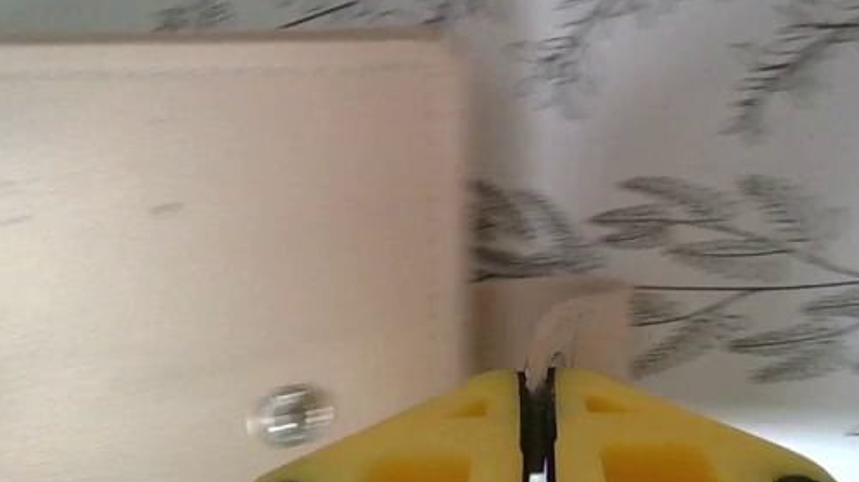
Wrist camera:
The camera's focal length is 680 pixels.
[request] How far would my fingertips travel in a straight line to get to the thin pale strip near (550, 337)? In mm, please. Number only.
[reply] 17
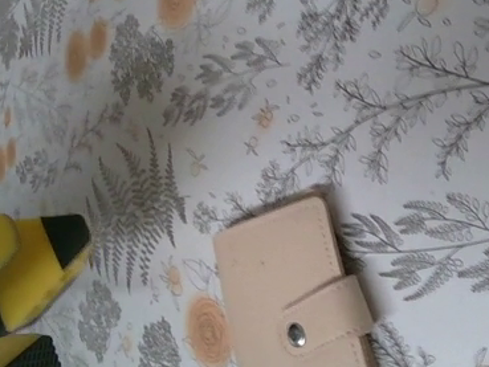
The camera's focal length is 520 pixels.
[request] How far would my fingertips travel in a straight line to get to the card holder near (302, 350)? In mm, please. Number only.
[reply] 122
